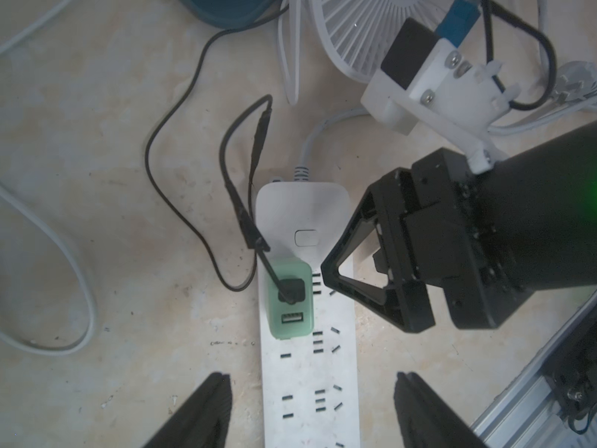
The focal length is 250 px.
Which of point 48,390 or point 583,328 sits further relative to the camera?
point 583,328

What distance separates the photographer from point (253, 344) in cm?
20.2

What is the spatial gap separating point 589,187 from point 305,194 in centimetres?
13.4

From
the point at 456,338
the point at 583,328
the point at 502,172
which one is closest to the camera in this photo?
the point at 502,172

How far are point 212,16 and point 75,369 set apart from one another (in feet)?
0.855

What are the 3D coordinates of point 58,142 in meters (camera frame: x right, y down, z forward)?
(-0.167, -0.053, 0.175)

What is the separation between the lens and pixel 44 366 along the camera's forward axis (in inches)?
6.73

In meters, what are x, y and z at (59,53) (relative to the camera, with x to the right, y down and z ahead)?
(-0.167, -0.112, 0.177)

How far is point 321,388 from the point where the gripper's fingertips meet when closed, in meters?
0.104

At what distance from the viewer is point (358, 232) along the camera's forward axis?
0.465 ft

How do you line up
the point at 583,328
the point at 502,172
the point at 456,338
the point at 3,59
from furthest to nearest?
1. the point at 583,328
2. the point at 456,338
3. the point at 3,59
4. the point at 502,172

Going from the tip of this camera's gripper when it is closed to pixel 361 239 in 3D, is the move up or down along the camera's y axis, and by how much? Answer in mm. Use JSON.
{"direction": "up", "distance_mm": 43}

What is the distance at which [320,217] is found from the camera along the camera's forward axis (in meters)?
0.183

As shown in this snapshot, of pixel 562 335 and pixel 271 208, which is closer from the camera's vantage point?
pixel 271 208

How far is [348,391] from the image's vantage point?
0.605 ft

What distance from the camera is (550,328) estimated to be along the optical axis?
0.271 meters

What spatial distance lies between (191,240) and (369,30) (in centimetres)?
18.9

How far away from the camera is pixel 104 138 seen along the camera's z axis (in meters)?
0.182

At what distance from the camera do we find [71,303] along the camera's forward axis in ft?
0.576

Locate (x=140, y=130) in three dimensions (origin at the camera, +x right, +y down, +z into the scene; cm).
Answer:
(-11.7, -6.5, 18.7)

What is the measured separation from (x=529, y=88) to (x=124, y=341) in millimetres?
448

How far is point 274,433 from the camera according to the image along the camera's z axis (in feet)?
0.555

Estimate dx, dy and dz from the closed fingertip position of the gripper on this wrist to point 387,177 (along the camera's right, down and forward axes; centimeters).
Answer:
(4.0, -7.1, 2.0)

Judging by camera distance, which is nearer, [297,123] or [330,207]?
[330,207]

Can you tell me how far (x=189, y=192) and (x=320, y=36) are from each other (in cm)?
13.5

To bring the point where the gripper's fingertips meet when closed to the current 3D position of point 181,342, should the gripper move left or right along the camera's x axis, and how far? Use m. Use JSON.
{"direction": "left", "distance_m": 0.090}
